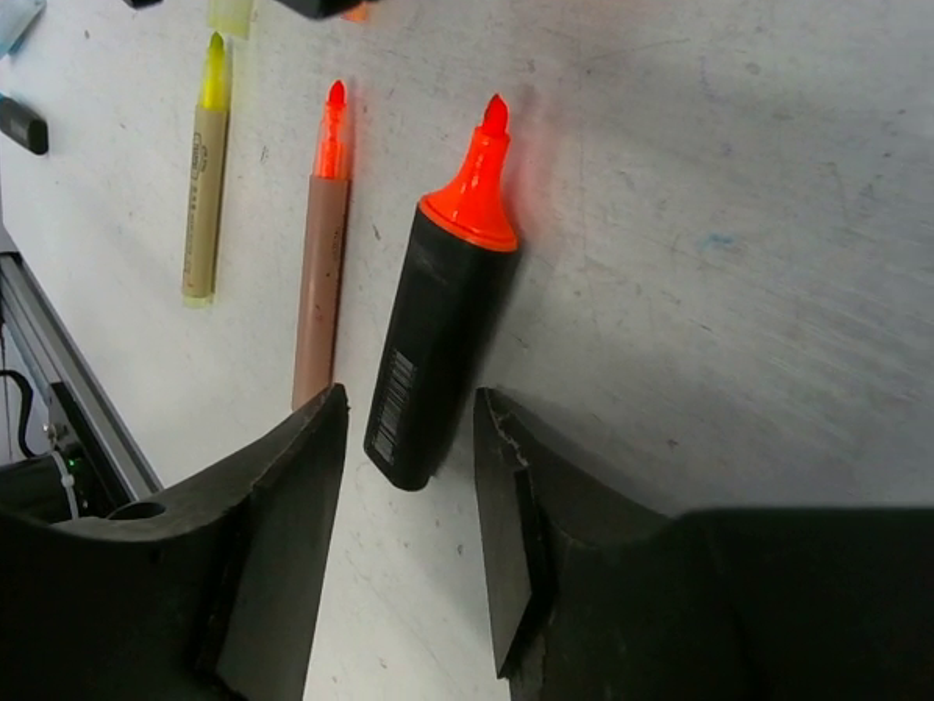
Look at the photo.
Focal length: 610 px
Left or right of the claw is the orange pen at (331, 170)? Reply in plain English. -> Measured against the claw, the orange pen at (331, 170) lies left.
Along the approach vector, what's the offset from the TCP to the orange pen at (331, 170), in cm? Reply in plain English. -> Depth-wise, along the approach, the orange pen at (331, 170) lies in front of the fingers by 6.4 centimetres.
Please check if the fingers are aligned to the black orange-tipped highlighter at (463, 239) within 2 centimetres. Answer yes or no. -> No.
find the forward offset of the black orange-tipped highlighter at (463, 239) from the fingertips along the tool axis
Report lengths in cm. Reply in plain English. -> Ignoring sideways offset, the black orange-tipped highlighter at (463, 239) is ahead of the fingertips along the tool axis by 1.5 centimetres.
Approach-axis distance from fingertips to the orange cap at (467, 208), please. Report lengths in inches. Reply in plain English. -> Along the gripper's pointing direction, the orange cap at (467, 208) lies ahead of the fingertips by 0.8 inches.
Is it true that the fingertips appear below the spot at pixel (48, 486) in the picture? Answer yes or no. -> No.
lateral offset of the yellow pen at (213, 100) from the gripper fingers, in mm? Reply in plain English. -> The left/right gap between the gripper fingers and the yellow pen at (213, 100) measures 75 millimetres to the left.
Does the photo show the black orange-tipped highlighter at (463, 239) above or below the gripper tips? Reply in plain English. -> In the photo, the black orange-tipped highlighter at (463, 239) is above the gripper tips.
